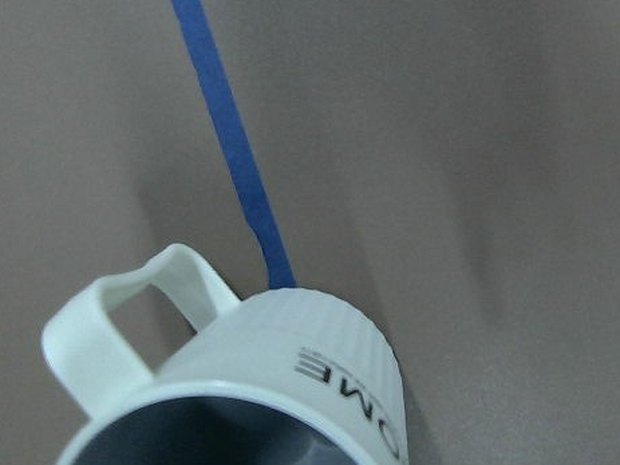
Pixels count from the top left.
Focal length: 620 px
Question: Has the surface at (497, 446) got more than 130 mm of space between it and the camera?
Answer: Yes

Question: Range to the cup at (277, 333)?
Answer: About 165 mm

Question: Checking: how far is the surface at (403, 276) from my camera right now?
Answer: About 219 mm

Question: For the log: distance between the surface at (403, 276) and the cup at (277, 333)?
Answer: About 69 mm

